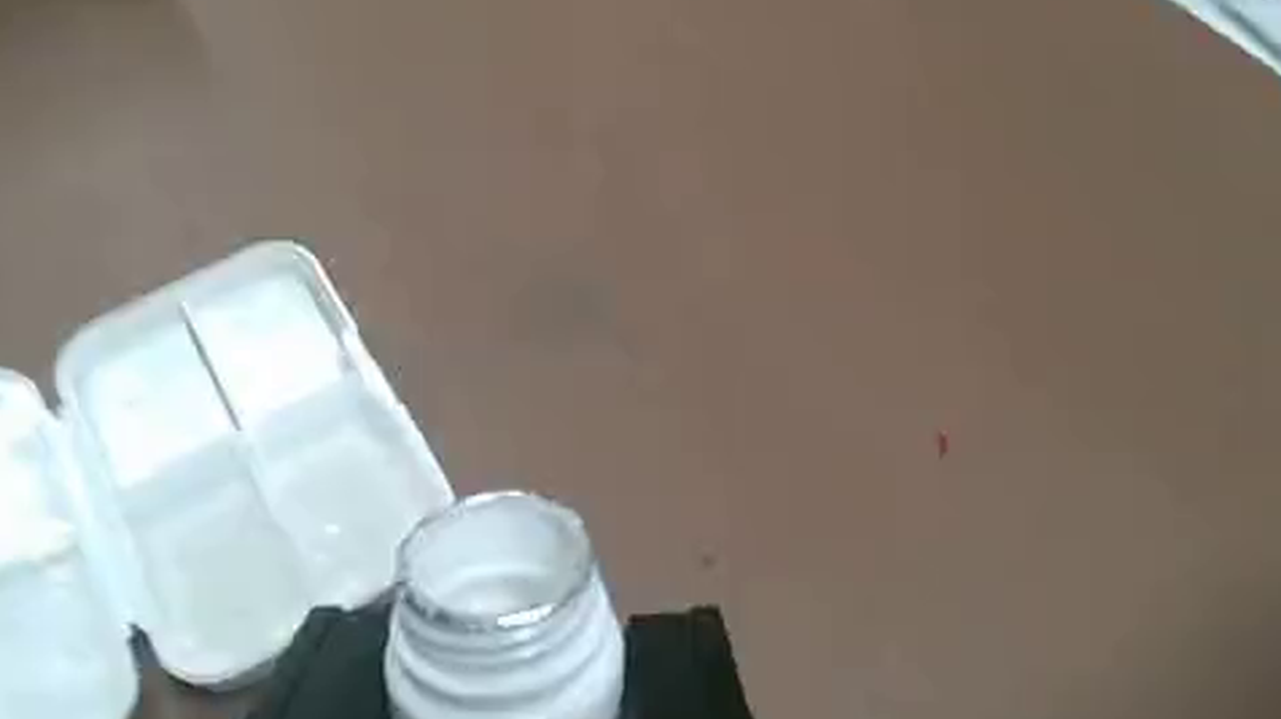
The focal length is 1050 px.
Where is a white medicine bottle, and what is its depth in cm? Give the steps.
Pixel: (504, 634)
Edges: (391, 706), (617, 706)
Size in the image = 617 - 391 = 226 px
Real size ≈ 2.7 cm
Depth = focal length × real size / size in the image = 1050 × 2.7 / 226 = 12.5 cm
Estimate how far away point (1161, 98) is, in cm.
38.4
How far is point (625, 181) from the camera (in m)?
0.345
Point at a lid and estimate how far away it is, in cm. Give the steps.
Pixel: (259, 469)
Edges: (112, 535), (380, 374)
Size in the image = √((380 - 112)² + (535 - 374)²) = 313 px
Real size ≈ 7.4 cm
Depth = focal length × real size / size in the image = 1050 × 7.4 / 313 = 24.8 cm
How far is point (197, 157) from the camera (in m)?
0.341
